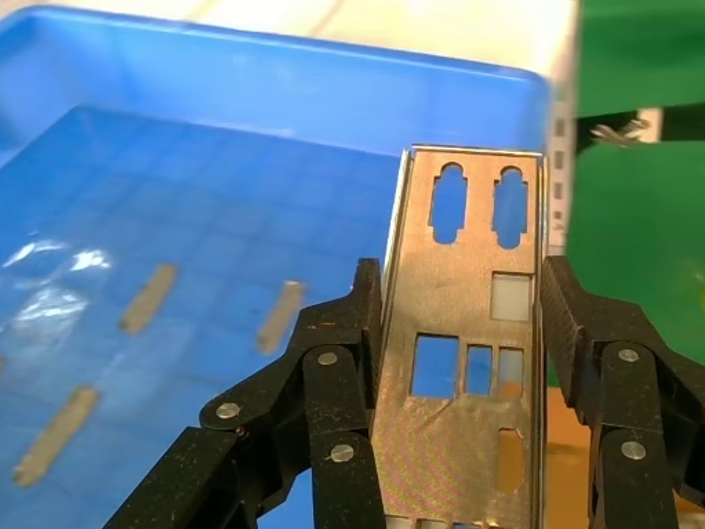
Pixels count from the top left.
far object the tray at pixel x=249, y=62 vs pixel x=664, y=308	pixel x=664, y=308
